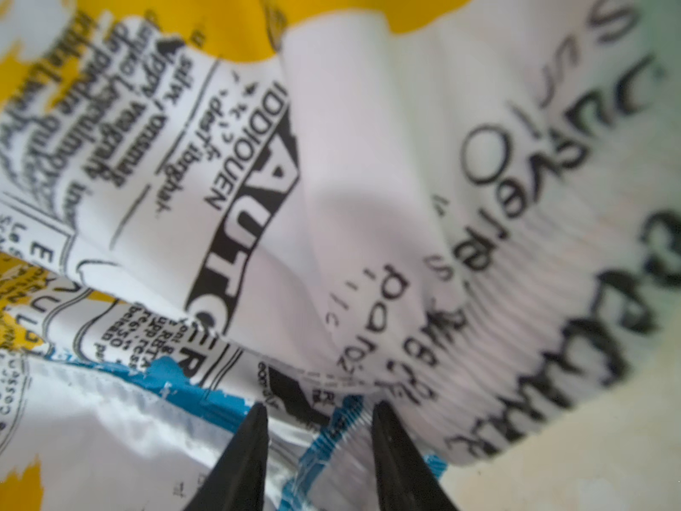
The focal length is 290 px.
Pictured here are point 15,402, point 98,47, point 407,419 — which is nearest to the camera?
point 98,47

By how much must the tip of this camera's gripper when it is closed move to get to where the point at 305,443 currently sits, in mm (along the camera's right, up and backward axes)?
(-5, -18, -15)

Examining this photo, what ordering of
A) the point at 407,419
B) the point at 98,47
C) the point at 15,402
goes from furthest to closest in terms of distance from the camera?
the point at 15,402 > the point at 407,419 > the point at 98,47

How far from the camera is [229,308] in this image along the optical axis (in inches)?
3.46

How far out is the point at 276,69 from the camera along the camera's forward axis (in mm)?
70

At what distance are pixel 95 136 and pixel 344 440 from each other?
0.386 ft

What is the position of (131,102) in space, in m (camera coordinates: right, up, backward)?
(-0.051, 0.035, -0.065)

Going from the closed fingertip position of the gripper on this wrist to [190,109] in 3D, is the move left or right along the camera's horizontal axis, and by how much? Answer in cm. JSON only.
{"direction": "left", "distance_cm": 2.9}

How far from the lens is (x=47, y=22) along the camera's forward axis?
2.29 inches

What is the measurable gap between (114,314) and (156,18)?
0.098 m

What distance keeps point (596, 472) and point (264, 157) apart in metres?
0.158

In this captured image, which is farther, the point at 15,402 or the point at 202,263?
the point at 15,402

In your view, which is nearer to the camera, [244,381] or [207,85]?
[207,85]

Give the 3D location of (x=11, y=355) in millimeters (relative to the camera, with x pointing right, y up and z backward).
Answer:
(-144, -41, -113)

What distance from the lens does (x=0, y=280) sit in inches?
4.02

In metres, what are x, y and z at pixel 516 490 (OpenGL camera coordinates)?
(0.067, -0.085, -0.117)

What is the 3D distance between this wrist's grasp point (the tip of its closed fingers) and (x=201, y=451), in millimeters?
64

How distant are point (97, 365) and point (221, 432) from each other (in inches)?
2.28

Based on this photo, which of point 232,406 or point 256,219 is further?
point 232,406

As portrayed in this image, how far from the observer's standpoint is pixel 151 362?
0.352 ft

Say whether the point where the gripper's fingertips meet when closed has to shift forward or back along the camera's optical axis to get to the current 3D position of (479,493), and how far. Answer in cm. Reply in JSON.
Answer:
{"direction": "forward", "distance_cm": 2.3}

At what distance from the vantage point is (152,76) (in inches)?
2.56

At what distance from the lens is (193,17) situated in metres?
0.064

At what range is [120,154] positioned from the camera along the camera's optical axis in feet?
0.217

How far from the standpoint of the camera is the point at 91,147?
2.54 inches

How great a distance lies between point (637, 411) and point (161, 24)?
0.183 m
